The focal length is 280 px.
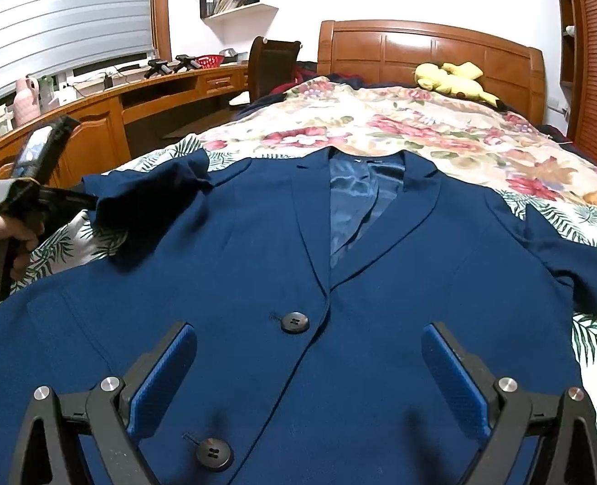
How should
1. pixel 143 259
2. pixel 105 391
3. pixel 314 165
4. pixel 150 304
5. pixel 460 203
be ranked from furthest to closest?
pixel 314 165, pixel 460 203, pixel 143 259, pixel 150 304, pixel 105 391

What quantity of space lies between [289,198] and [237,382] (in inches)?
9.01

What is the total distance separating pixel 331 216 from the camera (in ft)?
1.019

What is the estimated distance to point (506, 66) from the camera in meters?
1.013

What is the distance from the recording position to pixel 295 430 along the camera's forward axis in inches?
4.34

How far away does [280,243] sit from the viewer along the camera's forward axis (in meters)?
0.248

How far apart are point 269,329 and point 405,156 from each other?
0.346m

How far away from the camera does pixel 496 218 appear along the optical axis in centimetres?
25.7

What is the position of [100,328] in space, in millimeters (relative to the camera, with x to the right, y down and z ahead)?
(-148, 63, 163)

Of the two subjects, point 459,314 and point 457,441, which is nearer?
point 457,441

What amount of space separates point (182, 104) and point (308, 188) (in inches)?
50.15

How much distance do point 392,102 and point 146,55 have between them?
1463mm

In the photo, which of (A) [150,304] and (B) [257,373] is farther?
(A) [150,304]

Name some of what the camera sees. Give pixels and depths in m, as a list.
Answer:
- wooden headboard (429,52): 1.196 m
- navy blue suit jacket (269,261): 0.227 m
- yellow plush toy (451,79): 1.111 m

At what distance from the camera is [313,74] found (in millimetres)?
1450

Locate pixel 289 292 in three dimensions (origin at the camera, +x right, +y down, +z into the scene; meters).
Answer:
(-0.007, 0.035, 0.198)

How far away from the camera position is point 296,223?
280 mm

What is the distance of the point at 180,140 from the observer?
118.8cm
